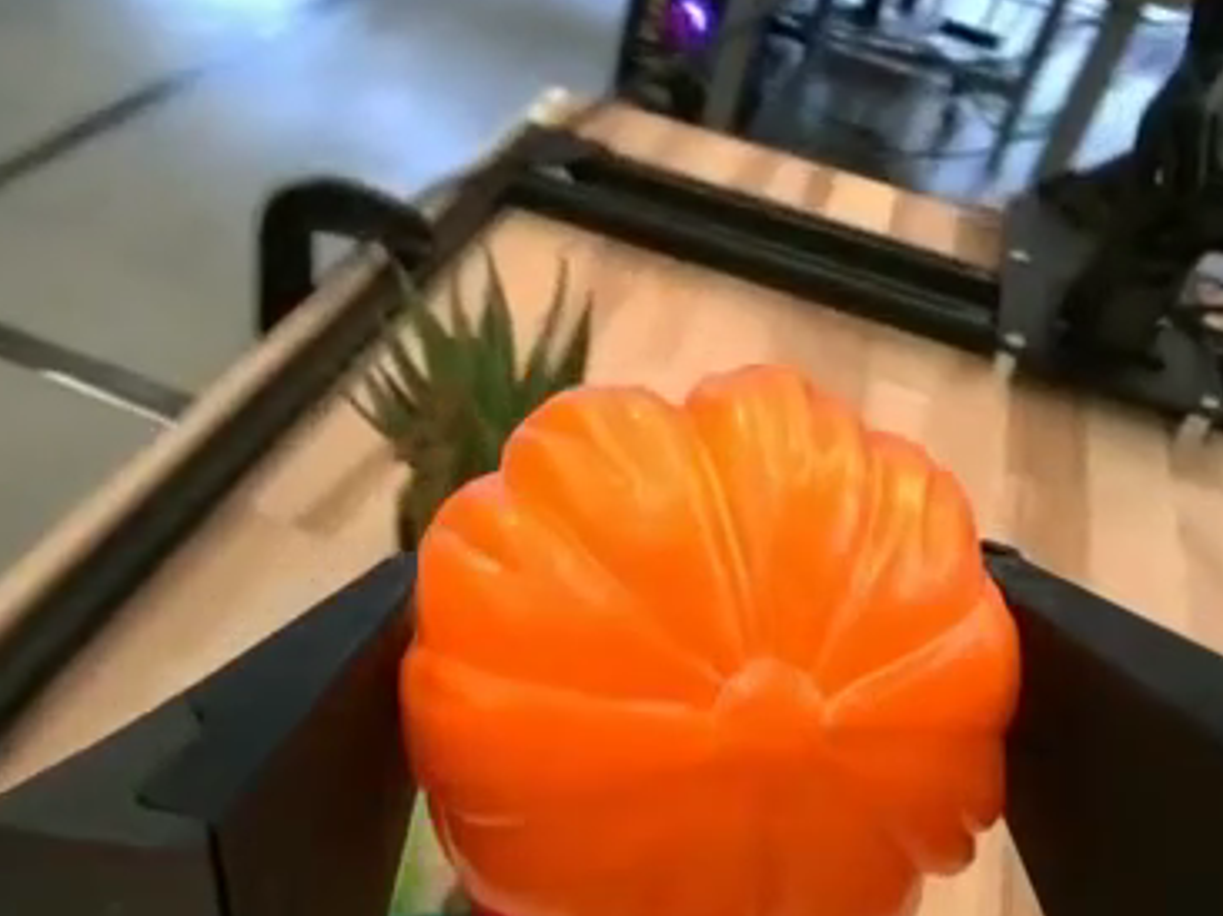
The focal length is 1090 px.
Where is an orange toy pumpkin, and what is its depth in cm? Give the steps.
Position in the image: (706, 690)
Edge pixels: (405, 718), (1015, 644)
Apparent size = √((1015 - 405)² + (718 - 644)²) = 614 px
Physical size ≈ 4.8 cm
Depth = focal length × physical size / apparent size = 1090 × 4.8 / 614 = 8.5 cm
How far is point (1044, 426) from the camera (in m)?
0.584
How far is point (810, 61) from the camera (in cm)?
296.6
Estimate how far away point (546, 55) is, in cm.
325.3
